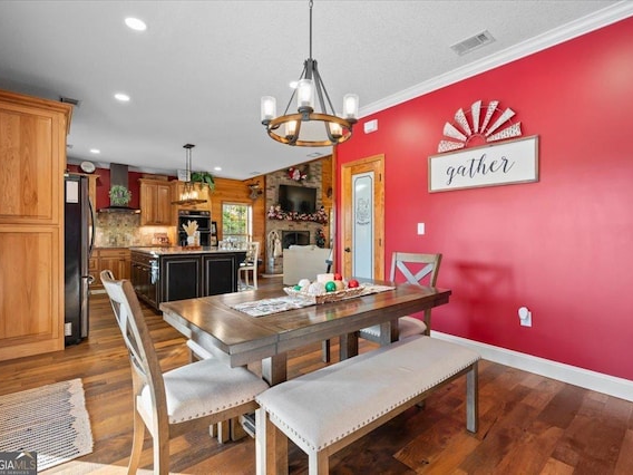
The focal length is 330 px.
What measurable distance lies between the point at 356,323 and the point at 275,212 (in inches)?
308

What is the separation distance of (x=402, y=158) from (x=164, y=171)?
6.37m

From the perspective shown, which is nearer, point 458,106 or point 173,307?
point 173,307

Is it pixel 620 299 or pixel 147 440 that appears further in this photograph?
pixel 620 299

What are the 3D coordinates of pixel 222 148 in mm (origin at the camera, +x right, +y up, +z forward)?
(-1721, 1619, 6051)

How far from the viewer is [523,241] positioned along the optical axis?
277cm

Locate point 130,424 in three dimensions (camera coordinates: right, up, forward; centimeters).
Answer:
(-111, -112, 200)

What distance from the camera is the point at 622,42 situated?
7.45 ft

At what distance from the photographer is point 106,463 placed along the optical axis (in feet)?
5.47

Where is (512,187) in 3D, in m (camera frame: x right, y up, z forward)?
(1.70, 0.43, 2.82)

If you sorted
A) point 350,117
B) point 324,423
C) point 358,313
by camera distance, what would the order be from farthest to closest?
point 350,117
point 358,313
point 324,423

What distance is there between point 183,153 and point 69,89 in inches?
112

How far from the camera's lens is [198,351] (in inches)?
75.0

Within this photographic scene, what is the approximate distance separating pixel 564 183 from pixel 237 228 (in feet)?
25.5

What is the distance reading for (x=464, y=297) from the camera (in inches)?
126

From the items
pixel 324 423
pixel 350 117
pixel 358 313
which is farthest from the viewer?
pixel 350 117

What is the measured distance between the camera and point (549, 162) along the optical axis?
8.52 feet

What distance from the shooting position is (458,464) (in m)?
1.63

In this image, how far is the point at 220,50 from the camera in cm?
286

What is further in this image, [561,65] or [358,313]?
[561,65]

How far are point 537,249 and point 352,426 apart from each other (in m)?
2.30

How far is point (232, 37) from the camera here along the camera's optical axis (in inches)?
105

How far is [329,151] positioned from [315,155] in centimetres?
40
